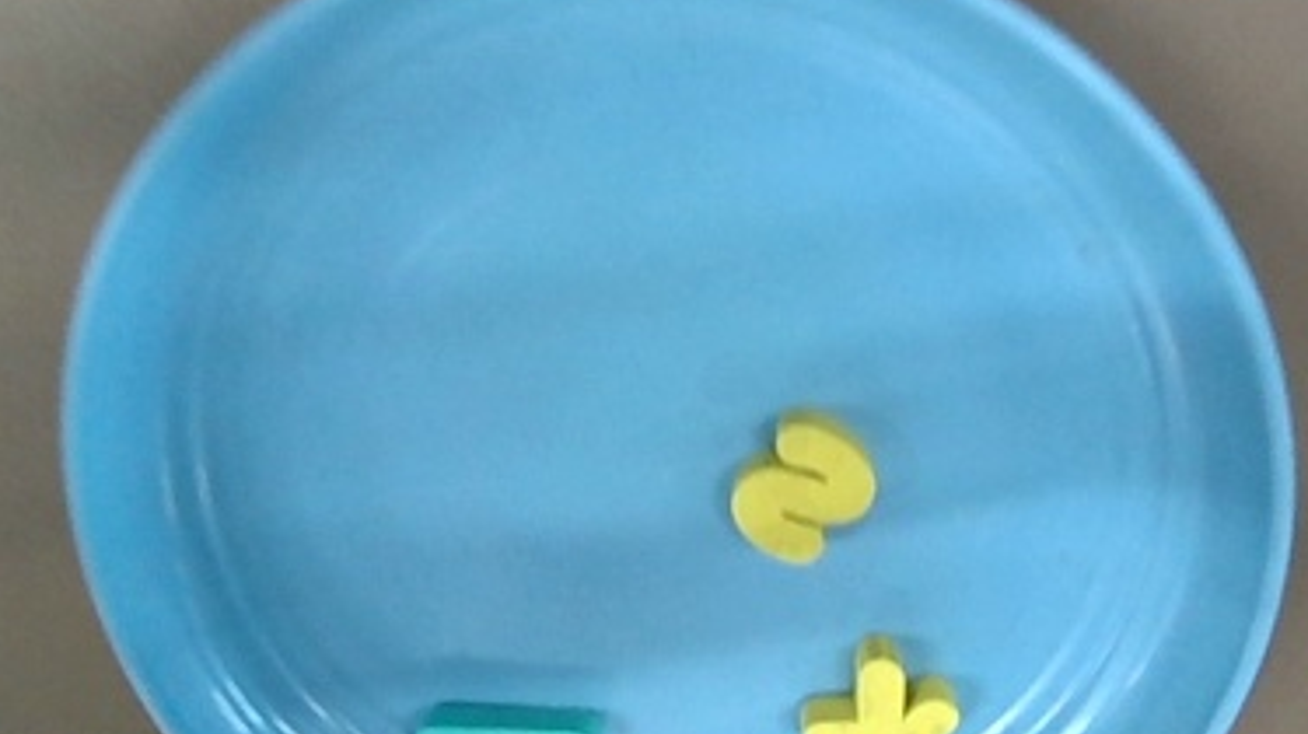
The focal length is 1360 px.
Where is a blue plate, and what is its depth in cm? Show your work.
Location: (582, 186)
Edges: (68, 450), (1288, 450)
Size in pixels = 1288 - 68 = 1220 px
Real size ≈ 19.3 cm
Distance from the camera = focal length · real size / size in pixels = 1360 · 19.3 / 1220 = 21.5 cm
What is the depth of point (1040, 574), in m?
0.23
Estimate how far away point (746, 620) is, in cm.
24.2
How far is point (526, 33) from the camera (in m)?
0.21
